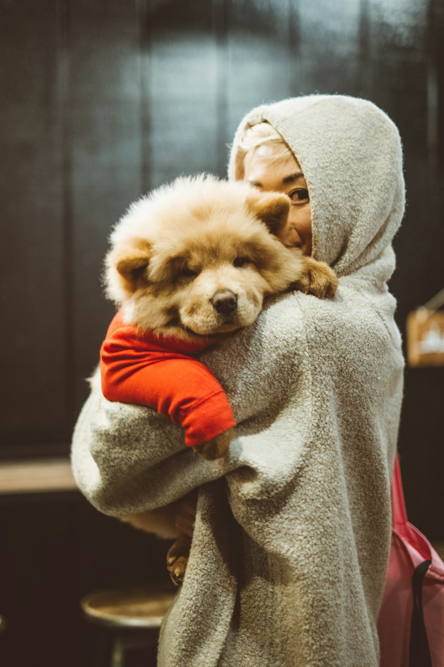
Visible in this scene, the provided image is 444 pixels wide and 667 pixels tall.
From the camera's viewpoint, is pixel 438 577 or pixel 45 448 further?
pixel 45 448

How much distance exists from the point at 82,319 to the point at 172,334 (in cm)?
196

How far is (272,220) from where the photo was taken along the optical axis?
1190 millimetres

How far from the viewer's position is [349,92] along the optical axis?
3066mm

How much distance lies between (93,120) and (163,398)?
7.61ft

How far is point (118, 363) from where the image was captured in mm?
1064

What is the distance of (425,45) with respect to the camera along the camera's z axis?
10.1 ft

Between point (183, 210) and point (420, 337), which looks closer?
point (183, 210)

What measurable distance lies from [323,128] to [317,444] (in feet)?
2.18

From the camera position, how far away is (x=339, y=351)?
1065 millimetres

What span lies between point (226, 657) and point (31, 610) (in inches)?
75.5

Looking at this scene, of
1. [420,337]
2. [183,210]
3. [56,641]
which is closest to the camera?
[183,210]

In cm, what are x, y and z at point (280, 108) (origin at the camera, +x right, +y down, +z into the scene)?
(13, -50, 131)

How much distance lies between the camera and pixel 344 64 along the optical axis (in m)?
3.06

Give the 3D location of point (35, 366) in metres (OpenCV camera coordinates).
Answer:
(-0.92, 0.16, 2.91)

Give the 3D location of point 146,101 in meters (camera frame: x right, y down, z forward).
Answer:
(-0.38, -1.16, 2.94)

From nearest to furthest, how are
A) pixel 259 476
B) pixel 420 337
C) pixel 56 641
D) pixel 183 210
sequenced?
pixel 259 476 < pixel 183 210 < pixel 56 641 < pixel 420 337

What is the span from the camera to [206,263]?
1116mm

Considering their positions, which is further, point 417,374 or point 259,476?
point 417,374

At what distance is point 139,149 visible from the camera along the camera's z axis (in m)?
2.95

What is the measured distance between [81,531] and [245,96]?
2.27 metres

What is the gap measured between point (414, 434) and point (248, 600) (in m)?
2.31

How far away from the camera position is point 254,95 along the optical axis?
3017mm
